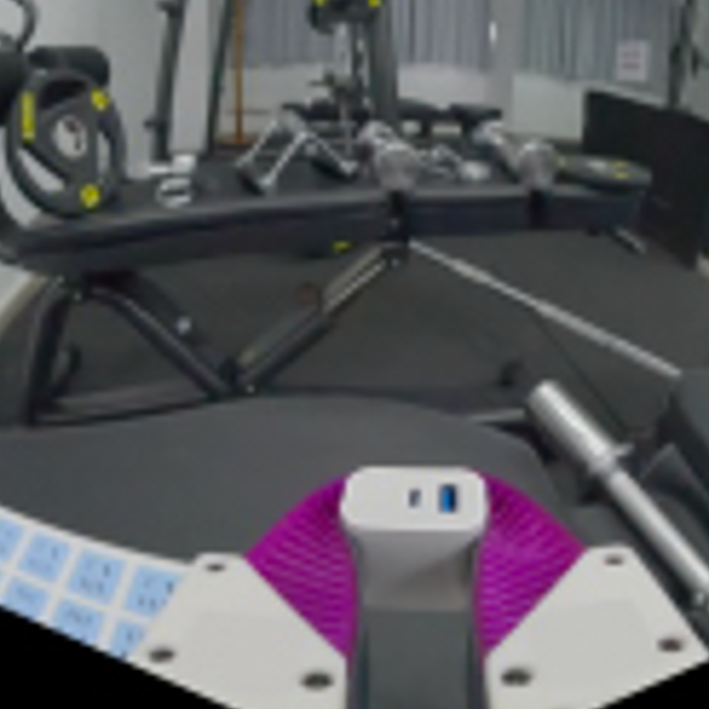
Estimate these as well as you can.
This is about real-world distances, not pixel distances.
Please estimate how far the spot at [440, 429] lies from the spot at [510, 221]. About 0.51 m
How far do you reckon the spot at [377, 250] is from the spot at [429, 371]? About 0.57 m
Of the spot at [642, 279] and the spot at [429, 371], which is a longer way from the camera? The spot at [642, 279]
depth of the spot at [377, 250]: About 0.90 m
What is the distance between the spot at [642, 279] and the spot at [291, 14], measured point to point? About 3.52 m
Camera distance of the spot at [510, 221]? About 0.80 m
